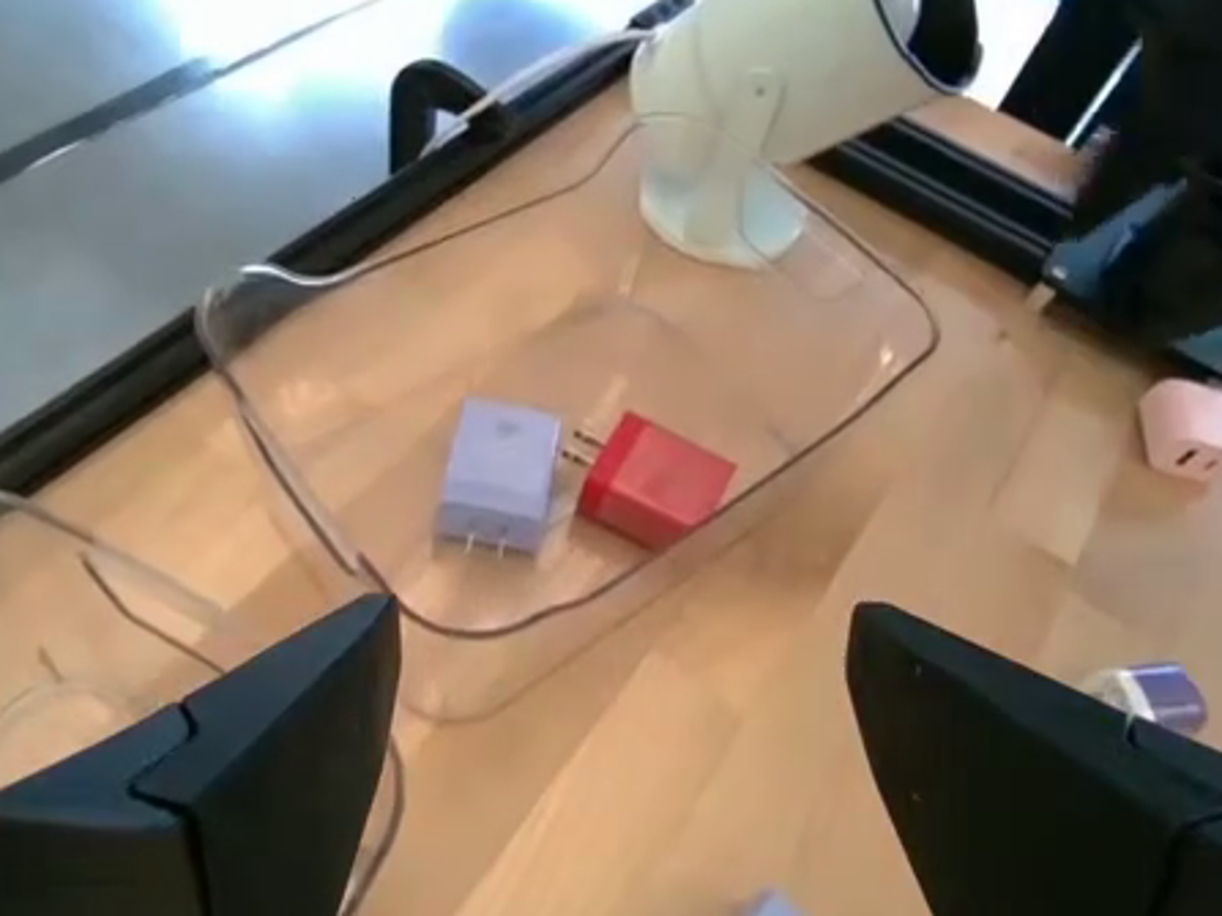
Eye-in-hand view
Give your best guess for how wide the small red rectangular plastic block at x=660, y=477 is. I need it in cm.
Answer:
Around 5.4 centimeters, I'd say.
Width of the lilac plug adapter at x=496, y=490 please. I need it in cm.
Answer:
I'd estimate 4.5 centimeters.
How far away from the viewer does the small red rectangular plastic block at x=660, y=477 sit in cm?
Answer:
38.7 centimeters or so.
